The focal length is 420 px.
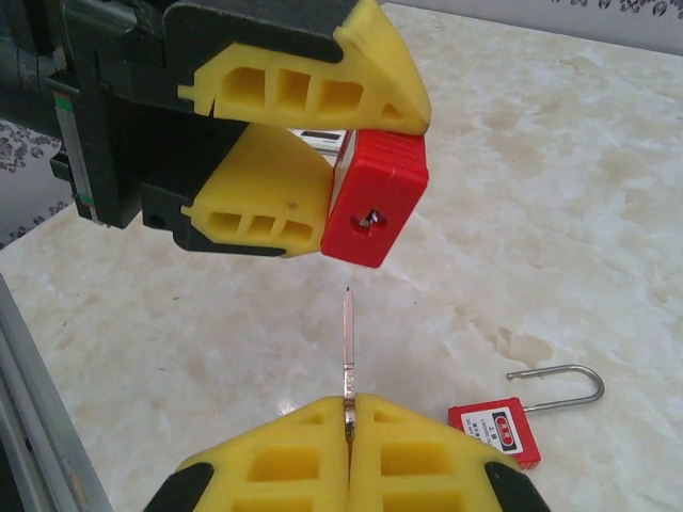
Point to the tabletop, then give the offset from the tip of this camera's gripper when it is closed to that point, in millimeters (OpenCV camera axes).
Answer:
[555,161], offset (210, -133, 317)

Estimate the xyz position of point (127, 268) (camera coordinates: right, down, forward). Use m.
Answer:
(-0.223, 0.008, 0.435)

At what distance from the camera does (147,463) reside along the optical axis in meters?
0.303

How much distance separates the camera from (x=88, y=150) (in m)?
0.113

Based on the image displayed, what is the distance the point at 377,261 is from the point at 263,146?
0.195 ft

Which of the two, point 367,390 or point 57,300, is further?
point 57,300

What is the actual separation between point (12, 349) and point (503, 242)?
47.7 cm

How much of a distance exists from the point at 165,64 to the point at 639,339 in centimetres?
33.0

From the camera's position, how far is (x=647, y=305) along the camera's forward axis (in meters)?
0.303

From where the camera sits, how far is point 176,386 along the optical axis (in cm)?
33.8

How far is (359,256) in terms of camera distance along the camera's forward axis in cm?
13.0

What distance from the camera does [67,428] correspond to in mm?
336

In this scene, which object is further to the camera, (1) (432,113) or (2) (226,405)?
(1) (432,113)

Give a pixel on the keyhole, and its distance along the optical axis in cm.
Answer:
(370, 219), 12.2 cm

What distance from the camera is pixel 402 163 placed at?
4.29 inches

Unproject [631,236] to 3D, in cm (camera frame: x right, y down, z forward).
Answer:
(23.8, -2.0, 34.1)

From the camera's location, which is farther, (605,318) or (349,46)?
(605,318)

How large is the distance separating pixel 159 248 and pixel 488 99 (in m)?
0.411

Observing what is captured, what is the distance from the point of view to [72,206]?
52.6cm

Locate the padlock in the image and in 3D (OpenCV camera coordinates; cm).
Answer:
(375, 196), at (0.9, -1.7, 11.2)
